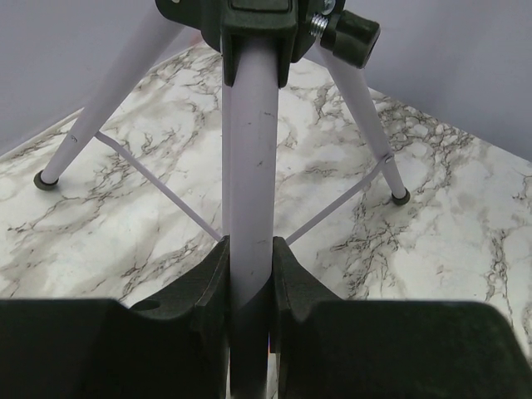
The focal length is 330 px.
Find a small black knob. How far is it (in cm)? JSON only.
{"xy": [350, 35], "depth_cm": 9.2}
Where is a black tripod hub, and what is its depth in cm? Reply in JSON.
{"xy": [293, 22], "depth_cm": 7.9}
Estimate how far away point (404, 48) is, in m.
0.48
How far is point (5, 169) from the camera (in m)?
0.34
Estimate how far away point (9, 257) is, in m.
0.29
